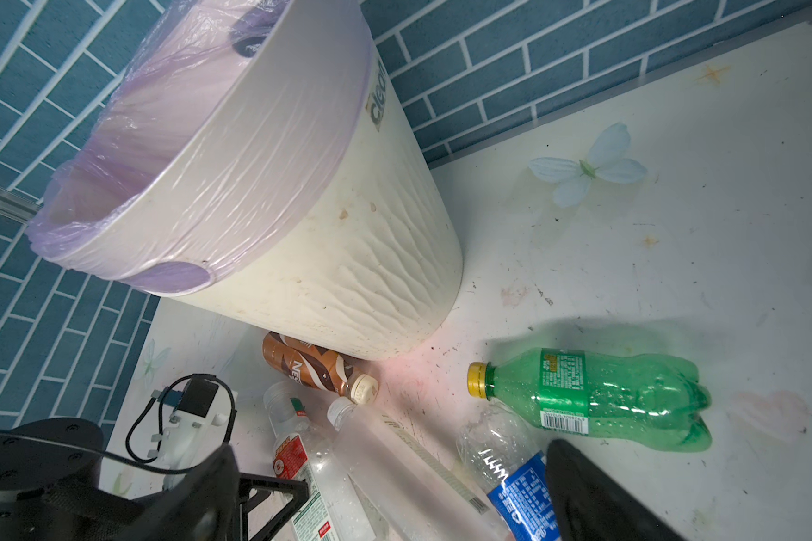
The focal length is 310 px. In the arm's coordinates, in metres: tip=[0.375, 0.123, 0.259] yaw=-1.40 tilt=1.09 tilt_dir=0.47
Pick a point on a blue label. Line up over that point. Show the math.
Blue label: pixel (520, 499)
Where the gripper would land: (509, 471)
Gap right in the picture ~ 0.004 m
Gap up in the picture ~ -0.016 m
Picture right, in the arm's axes = (cos(yaw), sin(yaw)) = (cos(-1.40), sin(-1.40)) = (0.170, -0.985)
Picture up, in the arm's axes = (-sin(yaw), cos(yaw)) = (0.985, 0.170)
Move = gap right * picture right + gap up * picture up = 0.004 * (0.170, -0.985) + (-0.016) * (0.985, 0.170) = (-0.015, -0.007) m
Goal = tip + move = (0.375, 0.123) + (-0.015, -0.007) = (0.360, 0.116) m
Distance to move = sqrt((-0.015)**2 + (-0.007)**2) = 0.017 m
Lined up already (within 0.02 m)? 0.017 < 0.02, so yes
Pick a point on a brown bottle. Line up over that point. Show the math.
Brown bottle: pixel (319, 367)
Where the gripper would land: (509, 471)
Gap right in the picture ~ -0.202 m
Gap up in the picture ~ 0.107 m
Picture right, in the arm's axes = (cos(yaw), sin(yaw)) = (cos(-1.40), sin(-1.40)) = (0.170, -0.985)
Picture up, in the arm's axes = (-sin(yaw), cos(yaw)) = (0.985, 0.170)
Move = gap right * picture right + gap up * picture up = -0.202 * (0.170, -0.985) + 0.107 * (0.985, 0.170) = (0.071, 0.217) m
Goal = tip + move = (0.375, 0.123) + (0.071, 0.217) = (0.446, 0.340) m
Distance to move = sqrt(0.071**2 + 0.217**2) = 0.228 m
Lined up already (within 0.02 m)? 0.228 >= 0.02, so no
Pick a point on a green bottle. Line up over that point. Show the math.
Green bottle: pixel (640, 398)
Where the gripper would land: (509, 471)
Gap right in the picture ~ 0.096 m
Gap up in the picture ~ 0.039 m
Picture right, in the arm's axes = (cos(yaw), sin(yaw)) = (cos(-1.40), sin(-1.40)) = (0.170, -0.985)
Picture up, in the arm's axes = (-sin(yaw), cos(yaw)) = (0.985, 0.170)
Move = gap right * picture right + gap up * picture up = 0.096 * (0.170, -0.985) + 0.039 * (0.985, 0.170) = (0.055, -0.088) m
Goal = tip + move = (0.375, 0.123) + (0.055, -0.088) = (0.430, 0.035) m
Distance to move = sqrt(0.055**2 + (-0.088)**2) = 0.104 m
Lined up already (within 0.02 m)? 0.104 >= 0.02, so no
